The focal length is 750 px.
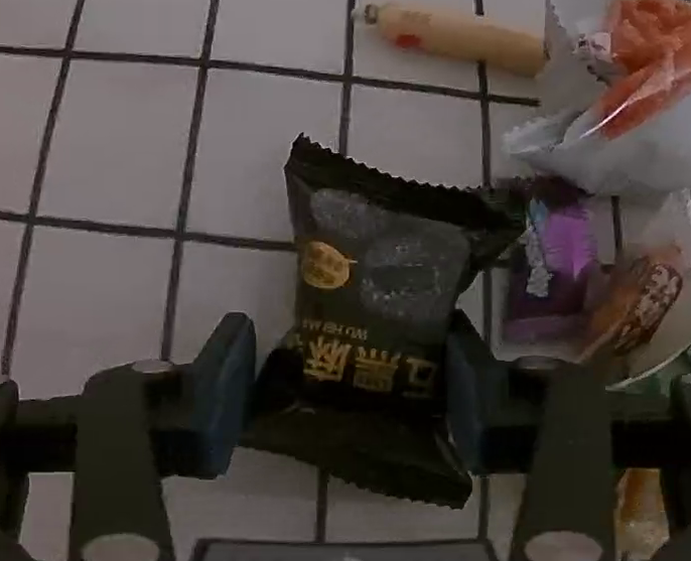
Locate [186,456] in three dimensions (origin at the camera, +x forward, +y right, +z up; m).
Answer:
(0.096, -0.020, -0.024)

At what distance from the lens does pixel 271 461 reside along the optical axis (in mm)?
164

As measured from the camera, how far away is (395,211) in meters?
0.13

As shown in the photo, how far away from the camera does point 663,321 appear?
6.51 inches

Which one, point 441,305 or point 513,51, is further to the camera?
point 513,51

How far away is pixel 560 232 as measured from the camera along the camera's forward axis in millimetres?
177

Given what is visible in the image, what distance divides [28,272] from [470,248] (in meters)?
0.10

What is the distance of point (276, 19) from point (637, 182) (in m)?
0.10

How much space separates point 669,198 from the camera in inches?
6.95

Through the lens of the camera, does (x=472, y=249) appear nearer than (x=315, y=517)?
Yes

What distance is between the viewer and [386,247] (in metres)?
0.13

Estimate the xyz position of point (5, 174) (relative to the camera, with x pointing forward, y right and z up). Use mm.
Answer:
(170, -83, 24)

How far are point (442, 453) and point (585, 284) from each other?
2.59 inches

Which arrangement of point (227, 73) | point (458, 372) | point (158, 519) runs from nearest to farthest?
point (158, 519) < point (458, 372) < point (227, 73)

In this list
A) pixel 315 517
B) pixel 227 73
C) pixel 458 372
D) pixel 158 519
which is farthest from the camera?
pixel 227 73

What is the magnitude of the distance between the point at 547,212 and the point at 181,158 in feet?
0.29

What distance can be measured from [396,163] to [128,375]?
0.11m

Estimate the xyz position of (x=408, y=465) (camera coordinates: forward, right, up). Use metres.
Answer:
(0.134, 0.011, -0.034)

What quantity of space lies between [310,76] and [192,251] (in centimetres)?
5.5

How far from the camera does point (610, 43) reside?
0.510 ft

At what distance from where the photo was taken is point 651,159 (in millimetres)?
168

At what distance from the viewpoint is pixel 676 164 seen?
170mm

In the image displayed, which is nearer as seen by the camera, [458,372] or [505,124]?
[458,372]
